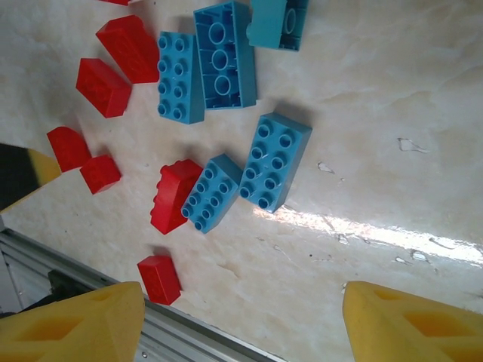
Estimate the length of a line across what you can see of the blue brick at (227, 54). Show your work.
Actual size ≈ 3.6 cm
Edges: (200, 58), (253, 52)
Size in pixels = √((253 − 200)² + (58 − 52)²) = 53 px
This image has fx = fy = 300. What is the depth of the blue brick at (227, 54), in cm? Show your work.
Distance = focal length × actual size ÷ size in pixels = 300 × 3.6 ÷ 53 = 20.4 cm
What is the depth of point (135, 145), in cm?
29.8
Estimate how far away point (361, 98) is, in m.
0.177
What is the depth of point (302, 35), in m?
0.184
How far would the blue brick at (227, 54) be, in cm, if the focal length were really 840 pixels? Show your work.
Distance = focal length × actual size ÷ size in pixels = 840 × 3.6 ÷ 53 = 57.1 cm
